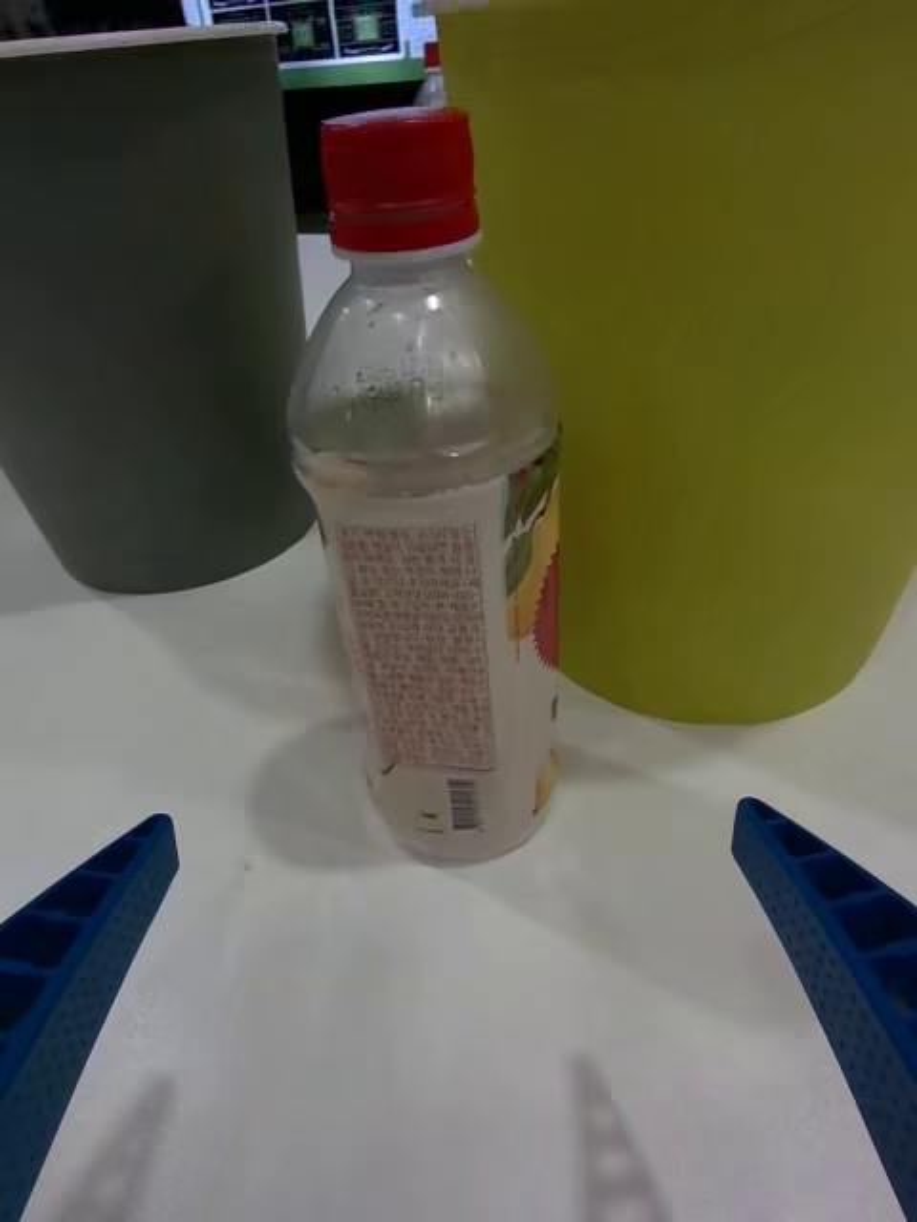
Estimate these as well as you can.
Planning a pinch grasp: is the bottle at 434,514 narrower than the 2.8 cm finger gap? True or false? False.
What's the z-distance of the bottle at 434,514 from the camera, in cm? 16.6
